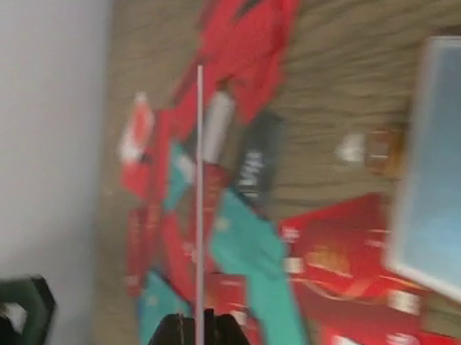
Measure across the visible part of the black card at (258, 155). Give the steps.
True size ≈ 6.3 cm
Edges: (247, 203), (269, 111)
Apparent size = √((269 − 247)² + (203 − 111)²) = 95 px
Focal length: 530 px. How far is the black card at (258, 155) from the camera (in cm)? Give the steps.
Depth = focal length × true size ÷ apparent size = 530 × 6.3 ÷ 95 = 35.1 cm
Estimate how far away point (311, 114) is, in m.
0.298
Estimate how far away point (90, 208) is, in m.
0.780
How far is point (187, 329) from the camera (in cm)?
8.5
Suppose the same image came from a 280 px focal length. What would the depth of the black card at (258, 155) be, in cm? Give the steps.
Depth = focal length × true size ÷ apparent size = 280 × 6.3 ÷ 95 = 18.6 cm
